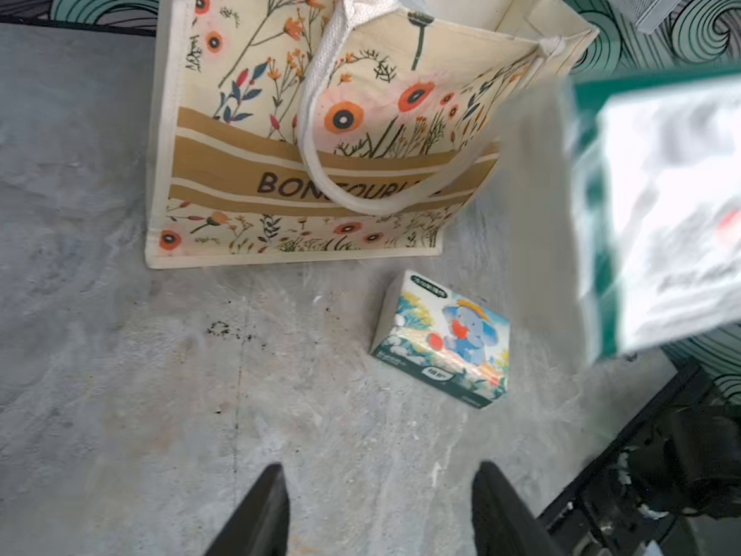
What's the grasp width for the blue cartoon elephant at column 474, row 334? 61 mm
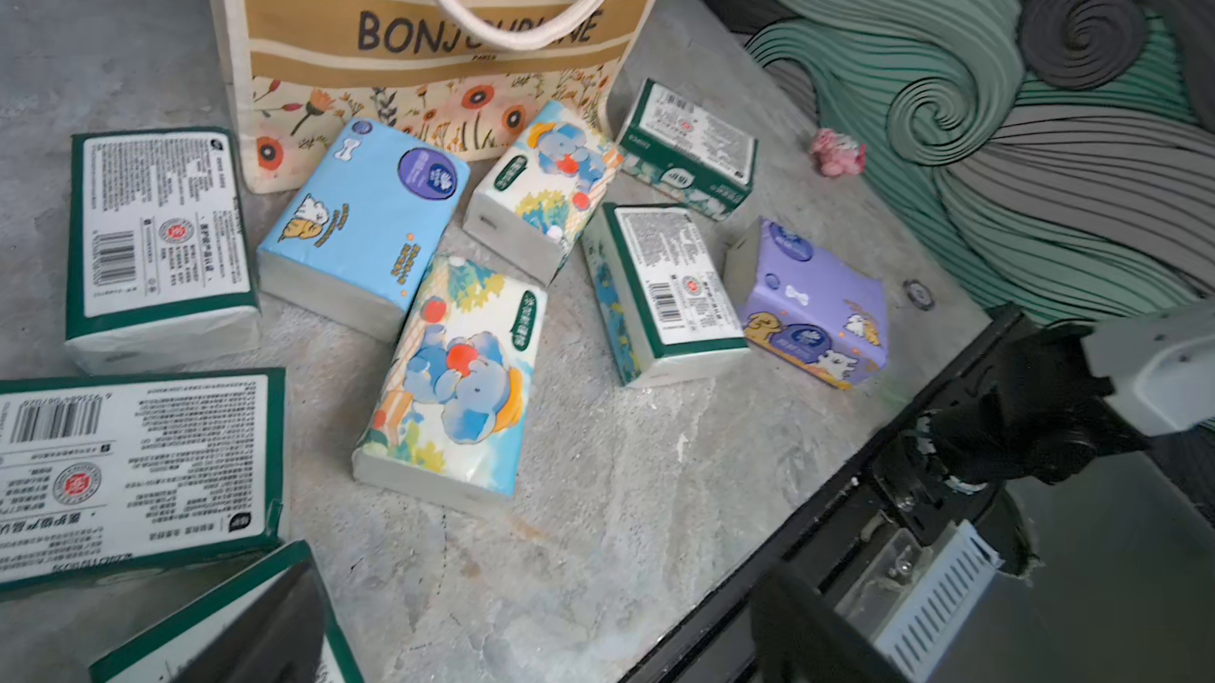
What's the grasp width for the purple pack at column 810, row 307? 105 mm
